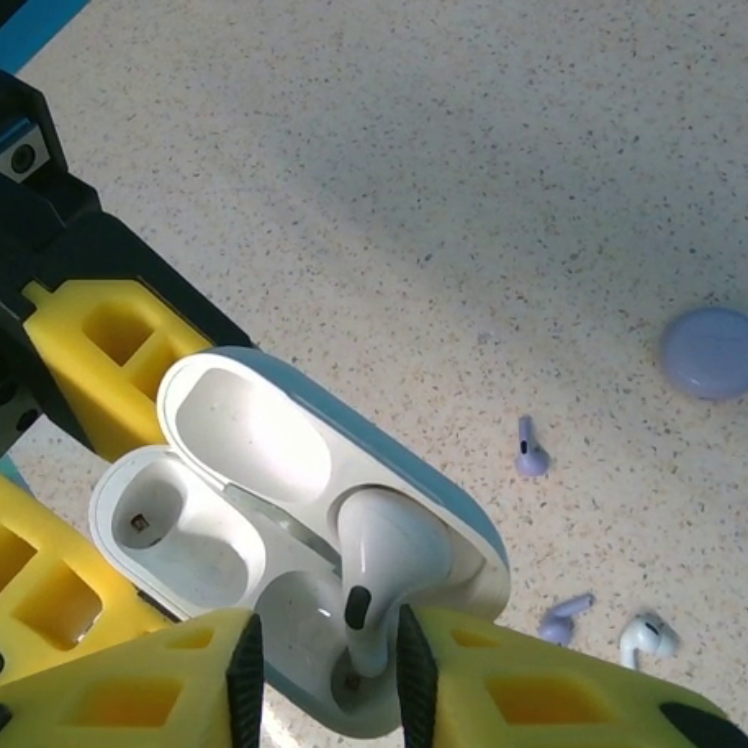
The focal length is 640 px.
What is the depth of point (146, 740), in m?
0.057
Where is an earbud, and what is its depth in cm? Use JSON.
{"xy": [395, 547], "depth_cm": 9.0}
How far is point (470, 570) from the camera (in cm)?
9.2
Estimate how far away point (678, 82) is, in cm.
38.6
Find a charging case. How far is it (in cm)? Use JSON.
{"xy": [216, 519], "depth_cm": 10.4}
